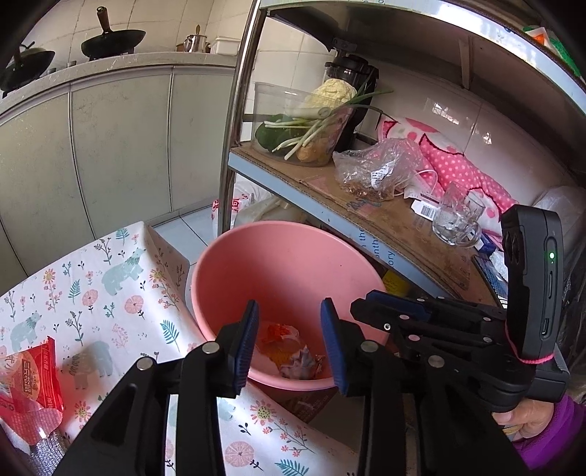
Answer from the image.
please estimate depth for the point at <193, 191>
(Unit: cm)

97.8

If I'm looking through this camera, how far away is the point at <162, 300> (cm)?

18.5

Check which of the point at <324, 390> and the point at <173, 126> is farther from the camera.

point at <173, 126>

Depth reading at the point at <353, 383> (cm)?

6.4

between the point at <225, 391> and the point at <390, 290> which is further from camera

point at <390, 290>

